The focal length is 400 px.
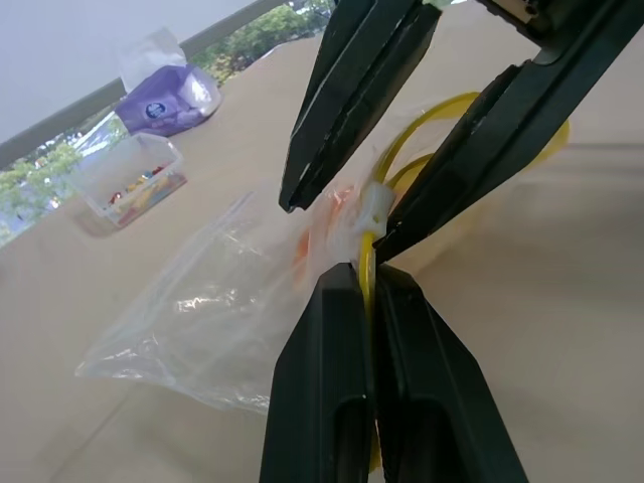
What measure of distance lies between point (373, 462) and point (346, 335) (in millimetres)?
24

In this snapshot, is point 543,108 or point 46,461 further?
point 46,461

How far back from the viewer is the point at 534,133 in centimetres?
8.3

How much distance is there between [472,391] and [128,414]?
169 millimetres

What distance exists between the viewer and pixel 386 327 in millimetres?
70

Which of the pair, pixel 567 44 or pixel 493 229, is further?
pixel 493 229

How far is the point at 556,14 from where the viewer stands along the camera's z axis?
0.08 m

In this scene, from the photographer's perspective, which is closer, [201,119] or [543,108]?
[543,108]

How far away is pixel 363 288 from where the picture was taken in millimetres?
80

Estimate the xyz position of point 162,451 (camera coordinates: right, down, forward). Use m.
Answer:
(-0.063, 0.082, 0.157)

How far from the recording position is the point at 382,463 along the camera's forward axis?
7.1 cm

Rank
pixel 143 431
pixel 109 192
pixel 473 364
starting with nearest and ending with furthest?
1. pixel 473 364
2. pixel 143 431
3. pixel 109 192

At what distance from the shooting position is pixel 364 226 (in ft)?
0.29

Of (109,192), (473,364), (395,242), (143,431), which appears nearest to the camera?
(473,364)

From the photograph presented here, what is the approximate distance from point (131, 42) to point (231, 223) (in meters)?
0.54

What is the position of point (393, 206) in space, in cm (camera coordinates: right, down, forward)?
(1.7, -0.9, 9.5)

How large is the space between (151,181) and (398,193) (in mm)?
323

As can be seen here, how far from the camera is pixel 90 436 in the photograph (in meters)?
0.18

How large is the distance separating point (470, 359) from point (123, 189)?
16.19 inches

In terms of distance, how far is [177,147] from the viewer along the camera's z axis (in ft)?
1.51

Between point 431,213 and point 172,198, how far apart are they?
12.31 inches

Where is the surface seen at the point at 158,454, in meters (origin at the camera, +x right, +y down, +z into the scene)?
(-0.064, 0.083, 0.157)

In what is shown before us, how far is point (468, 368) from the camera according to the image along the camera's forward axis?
6.5 centimetres
